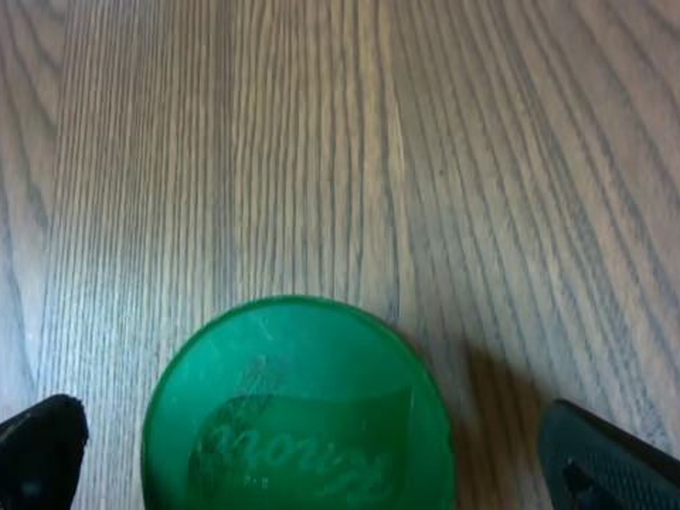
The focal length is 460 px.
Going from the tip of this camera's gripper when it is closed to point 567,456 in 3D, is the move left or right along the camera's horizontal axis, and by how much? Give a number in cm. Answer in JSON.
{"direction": "right", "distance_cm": 4.7}

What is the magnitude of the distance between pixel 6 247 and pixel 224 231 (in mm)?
110

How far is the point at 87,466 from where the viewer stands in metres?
0.183

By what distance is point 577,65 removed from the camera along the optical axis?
0.188 metres

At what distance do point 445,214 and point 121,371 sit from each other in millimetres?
149

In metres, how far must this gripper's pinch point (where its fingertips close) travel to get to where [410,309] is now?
0.089

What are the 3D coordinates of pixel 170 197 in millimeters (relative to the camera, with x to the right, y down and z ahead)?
(-76, -26, 203)

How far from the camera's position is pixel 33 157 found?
0.717 feet

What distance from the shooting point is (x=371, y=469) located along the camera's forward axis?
84mm

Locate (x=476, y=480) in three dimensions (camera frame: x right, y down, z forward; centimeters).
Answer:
(4.8, 7.9, 16.2)

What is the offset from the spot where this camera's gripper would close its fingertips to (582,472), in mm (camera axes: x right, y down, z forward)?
(48, 4, -12)

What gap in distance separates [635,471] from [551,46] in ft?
0.571

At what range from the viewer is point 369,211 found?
0.188 metres

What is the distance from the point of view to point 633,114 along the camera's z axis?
180mm

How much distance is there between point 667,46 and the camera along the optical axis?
0.184m

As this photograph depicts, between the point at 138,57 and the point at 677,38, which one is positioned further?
the point at 138,57

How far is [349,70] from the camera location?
0.665ft

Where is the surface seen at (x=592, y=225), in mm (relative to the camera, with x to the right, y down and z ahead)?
(94, -11, 174)

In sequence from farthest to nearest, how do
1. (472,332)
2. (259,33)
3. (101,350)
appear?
(259,33), (101,350), (472,332)

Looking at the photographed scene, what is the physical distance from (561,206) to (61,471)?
0.575 ft

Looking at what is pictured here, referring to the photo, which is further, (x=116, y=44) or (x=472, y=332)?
(x=116, y=44)

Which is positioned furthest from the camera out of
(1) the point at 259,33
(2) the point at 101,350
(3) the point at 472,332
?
(1) the point at 259,33

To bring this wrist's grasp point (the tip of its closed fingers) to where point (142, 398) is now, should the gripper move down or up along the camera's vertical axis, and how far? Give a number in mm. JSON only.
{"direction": "down", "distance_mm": 25}

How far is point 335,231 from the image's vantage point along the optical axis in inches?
7.42

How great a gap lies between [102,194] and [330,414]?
0.173 metres

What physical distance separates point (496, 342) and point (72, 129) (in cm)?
21.5
